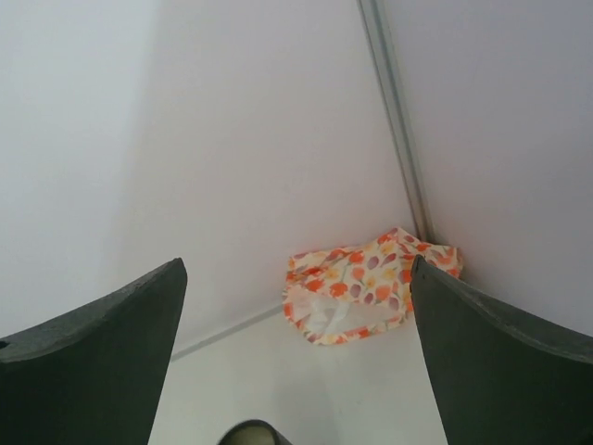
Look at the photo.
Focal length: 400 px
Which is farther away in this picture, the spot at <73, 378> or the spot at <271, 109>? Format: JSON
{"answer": "spot at <271, 109>"}

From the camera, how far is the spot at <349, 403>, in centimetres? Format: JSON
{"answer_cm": 59.5}

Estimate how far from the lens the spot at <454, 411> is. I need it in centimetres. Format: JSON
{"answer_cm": 10.6}

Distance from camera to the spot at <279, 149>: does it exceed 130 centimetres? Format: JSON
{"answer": false}

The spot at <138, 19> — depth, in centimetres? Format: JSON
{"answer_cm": 55.4}

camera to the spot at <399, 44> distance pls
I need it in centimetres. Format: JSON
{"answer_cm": 59.0}

